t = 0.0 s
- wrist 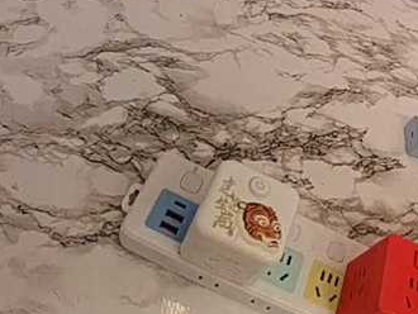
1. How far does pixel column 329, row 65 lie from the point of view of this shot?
around 18.7 in
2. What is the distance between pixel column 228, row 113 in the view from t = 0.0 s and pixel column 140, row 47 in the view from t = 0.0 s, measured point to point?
around 4.5 in
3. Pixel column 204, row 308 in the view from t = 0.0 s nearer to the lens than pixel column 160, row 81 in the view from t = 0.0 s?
yep
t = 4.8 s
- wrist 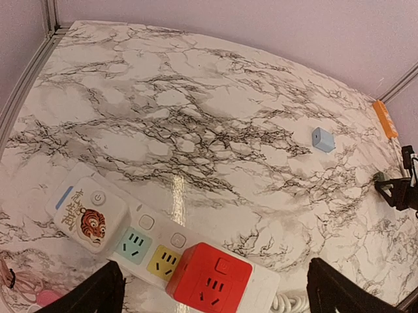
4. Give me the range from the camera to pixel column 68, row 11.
around 15.0 in
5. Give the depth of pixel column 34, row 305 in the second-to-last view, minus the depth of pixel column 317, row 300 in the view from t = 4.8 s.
7.8 in
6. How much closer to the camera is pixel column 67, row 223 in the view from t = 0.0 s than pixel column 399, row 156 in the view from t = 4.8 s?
11.0 in
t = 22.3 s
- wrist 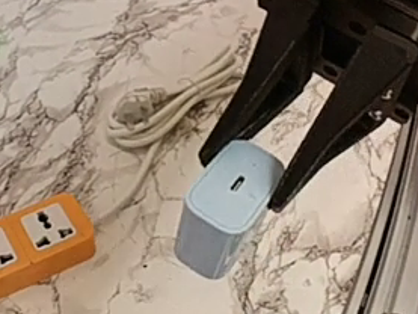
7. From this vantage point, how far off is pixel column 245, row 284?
around 15.7 in
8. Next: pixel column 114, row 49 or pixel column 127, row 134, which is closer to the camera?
pixel column 127, row 134
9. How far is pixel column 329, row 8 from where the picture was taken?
around 7.6 in
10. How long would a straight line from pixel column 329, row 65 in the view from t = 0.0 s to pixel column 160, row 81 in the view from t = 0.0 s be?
around 7.9 in
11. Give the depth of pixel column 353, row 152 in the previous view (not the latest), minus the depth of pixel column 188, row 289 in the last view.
3.5 in
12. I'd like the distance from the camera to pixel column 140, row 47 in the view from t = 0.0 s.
around 16.6 in
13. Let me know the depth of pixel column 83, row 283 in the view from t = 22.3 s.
around 14.9 in
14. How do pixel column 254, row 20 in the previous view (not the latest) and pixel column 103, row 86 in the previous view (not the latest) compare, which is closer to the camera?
pixel column 103, row 86 in the previous view (not the latest)
